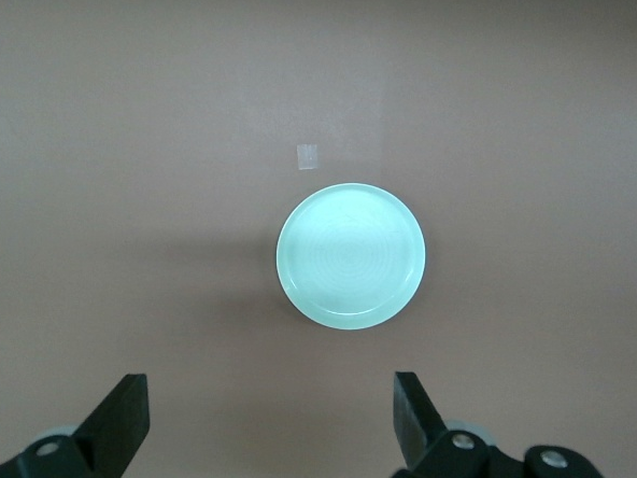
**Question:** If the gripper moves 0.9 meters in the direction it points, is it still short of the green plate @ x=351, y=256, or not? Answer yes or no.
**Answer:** no

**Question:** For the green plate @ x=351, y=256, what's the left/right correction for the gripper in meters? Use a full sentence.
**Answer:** In the left-right direction, the green plate @ x=351, y=256 is displaced from the claw by 0.078 meters right.

